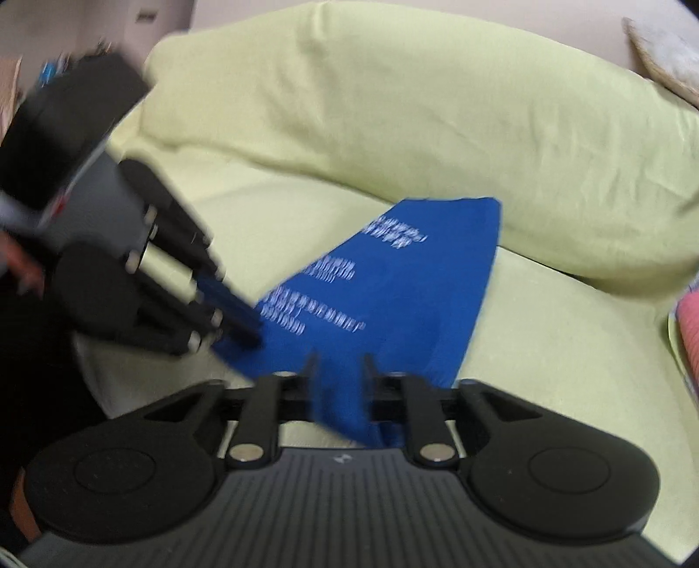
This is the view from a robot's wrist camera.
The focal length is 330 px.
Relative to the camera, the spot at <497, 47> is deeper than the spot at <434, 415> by 32 cm.
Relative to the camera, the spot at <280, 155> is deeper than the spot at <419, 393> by 62 cm.
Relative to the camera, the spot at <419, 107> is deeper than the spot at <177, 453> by 44 cm.
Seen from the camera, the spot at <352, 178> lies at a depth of 64 cm.
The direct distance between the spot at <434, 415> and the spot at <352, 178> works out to 62 cm.
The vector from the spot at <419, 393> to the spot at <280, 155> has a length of 73 cm.
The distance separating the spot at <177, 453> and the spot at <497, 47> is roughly 62 cm.
